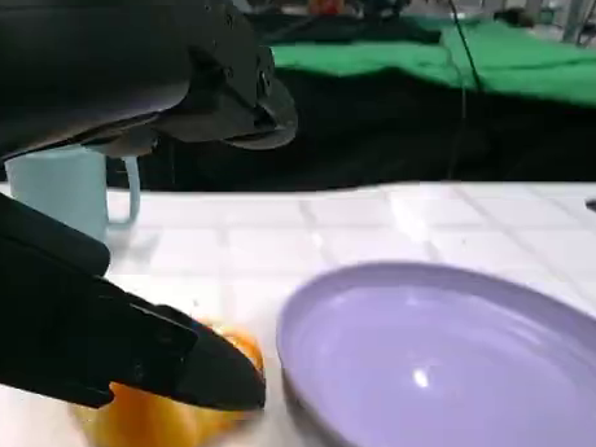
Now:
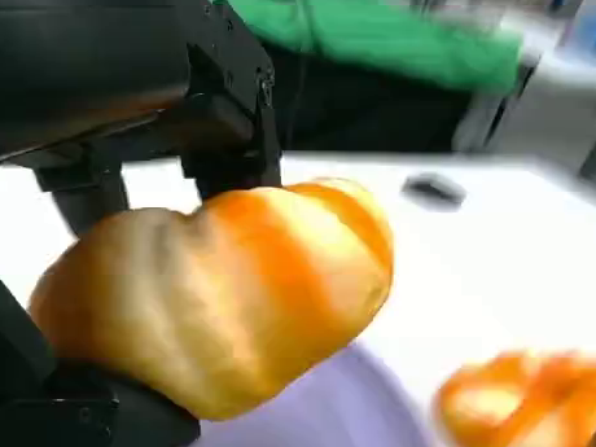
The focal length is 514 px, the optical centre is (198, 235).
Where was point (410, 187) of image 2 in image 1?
[595, 201]
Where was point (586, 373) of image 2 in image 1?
out of view
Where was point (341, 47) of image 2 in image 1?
[501, 80]
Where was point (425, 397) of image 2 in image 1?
out of view
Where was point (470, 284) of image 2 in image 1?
out of view
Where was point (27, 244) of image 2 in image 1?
[271, 244]
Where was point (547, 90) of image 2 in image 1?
out of view
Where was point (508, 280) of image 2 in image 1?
out of view
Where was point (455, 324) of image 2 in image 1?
out of view
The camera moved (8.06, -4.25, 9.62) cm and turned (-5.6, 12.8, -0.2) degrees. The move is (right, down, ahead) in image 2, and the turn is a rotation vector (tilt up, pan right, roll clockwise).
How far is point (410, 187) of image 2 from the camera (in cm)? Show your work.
In image 1: (595, 201)
Lens distortion: too large to triangulate
Depth by eye ~ 51.7 cm
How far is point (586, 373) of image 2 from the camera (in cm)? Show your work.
In image 1: out of view, so can't triangulate
Depth by eye ~ 22.9 cm
